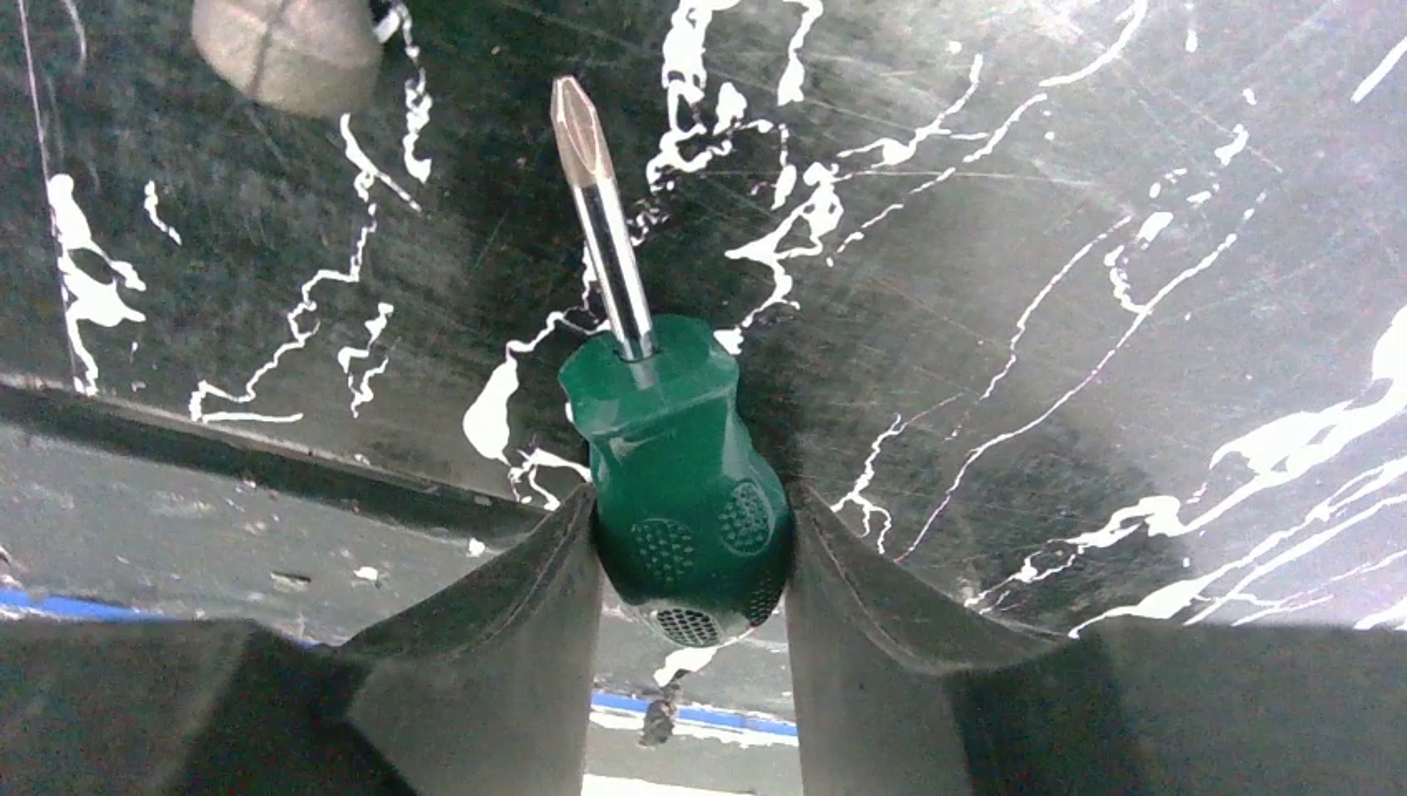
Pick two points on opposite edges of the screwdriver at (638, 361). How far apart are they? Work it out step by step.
True size ≈ 2.5 cm
Endpoints: (564, 389), (711, 335)
Size in the image = sqrt((711 - 564)^2 + (389 - 335)^2) = 157 px
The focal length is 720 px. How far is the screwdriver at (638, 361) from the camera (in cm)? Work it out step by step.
Distance from the camera = focal length * true size / size in the image = 720 * 2.5 / 157 = 11.5 cm
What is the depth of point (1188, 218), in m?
0.110
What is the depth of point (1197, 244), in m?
0.113
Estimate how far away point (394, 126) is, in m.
0.096
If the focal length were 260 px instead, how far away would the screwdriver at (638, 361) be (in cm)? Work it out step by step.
Distance from the camera = focal length * true size / size in the image = 260 * 2.5 / 157 = 4.1 cm
